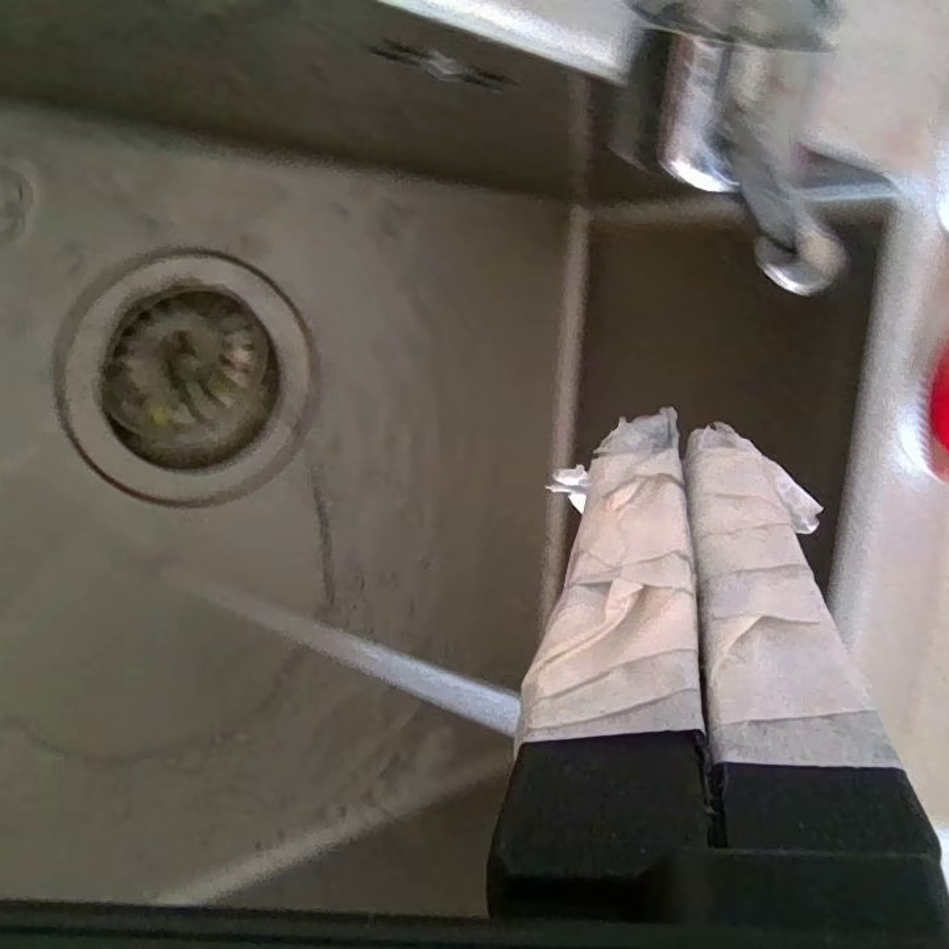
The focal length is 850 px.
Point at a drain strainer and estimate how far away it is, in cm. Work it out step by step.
Position in the image: (186, 353)
Opposite edges: (59, 378), (311, 378)
Size in pixels = 311 - 59 = 252 px
True size ≈ 10.5 cm
Distance = focal length × true size / size in pixels = 850 × 10.5 / 252 = 35.4 cm
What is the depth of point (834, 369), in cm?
42.9
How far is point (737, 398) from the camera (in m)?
0.46
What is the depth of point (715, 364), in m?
0.47
